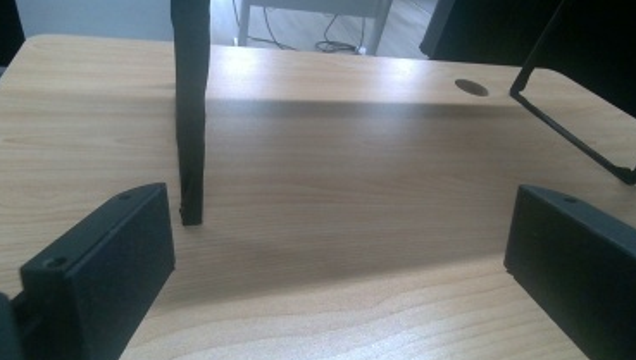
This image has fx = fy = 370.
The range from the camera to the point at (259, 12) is 8 ft.
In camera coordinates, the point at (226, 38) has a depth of 7 ft.
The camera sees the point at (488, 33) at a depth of 5 ft.
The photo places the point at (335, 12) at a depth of 6 ft.
